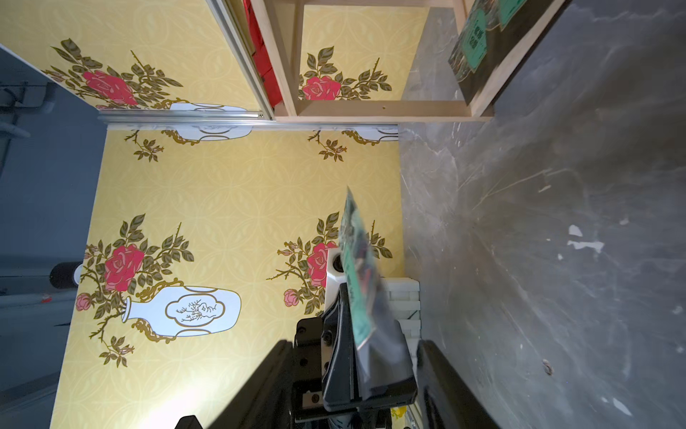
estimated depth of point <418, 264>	52.1 cm.
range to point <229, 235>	73.2 cm.
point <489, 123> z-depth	26.4 cm.
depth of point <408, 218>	59.8 cm.
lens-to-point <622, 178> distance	13.6 cm.
